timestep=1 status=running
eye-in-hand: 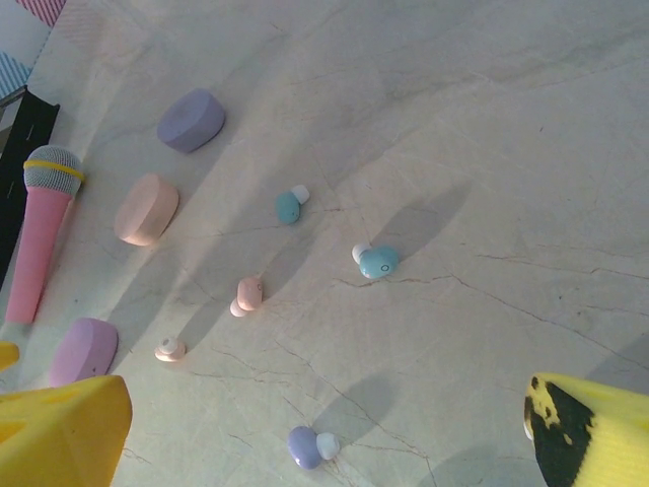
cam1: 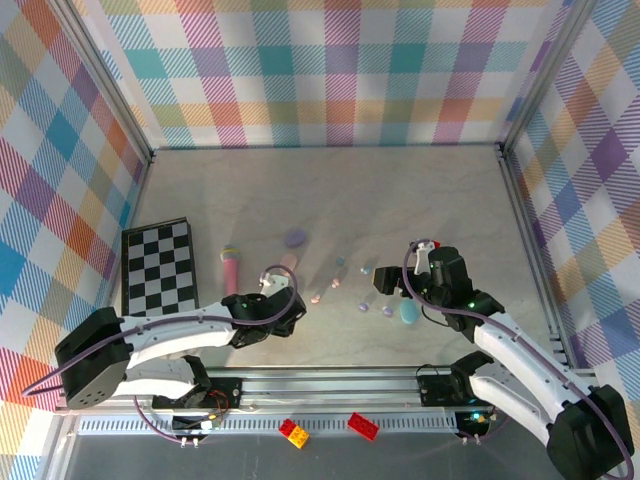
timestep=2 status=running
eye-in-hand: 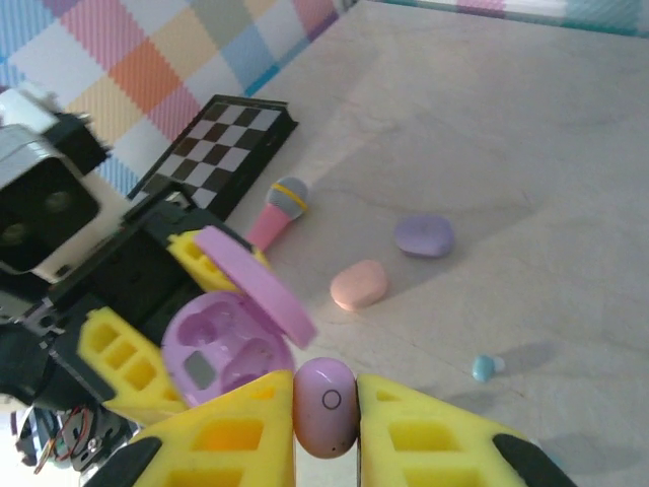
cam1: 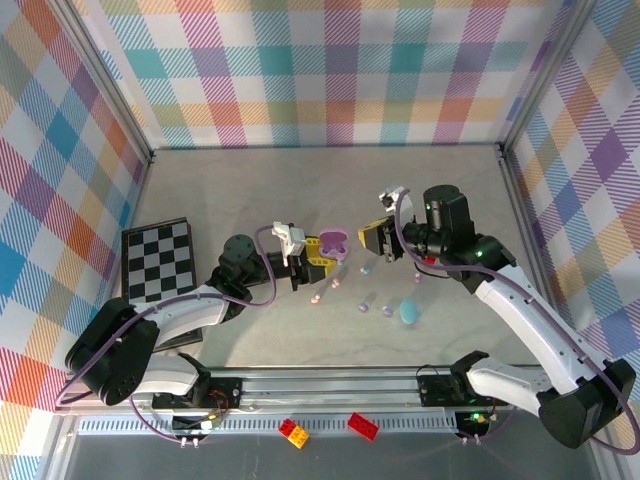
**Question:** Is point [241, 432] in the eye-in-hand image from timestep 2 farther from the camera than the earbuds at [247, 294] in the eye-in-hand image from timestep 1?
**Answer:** No

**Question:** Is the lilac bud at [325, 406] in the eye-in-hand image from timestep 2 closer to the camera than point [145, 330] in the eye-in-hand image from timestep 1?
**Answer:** Yes

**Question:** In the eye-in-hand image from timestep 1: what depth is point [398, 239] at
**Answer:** 0.224 m

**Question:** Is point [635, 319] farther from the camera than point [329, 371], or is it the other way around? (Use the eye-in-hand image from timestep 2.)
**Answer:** Point [635, 319]

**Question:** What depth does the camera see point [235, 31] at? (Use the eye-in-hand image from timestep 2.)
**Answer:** 0.716 m

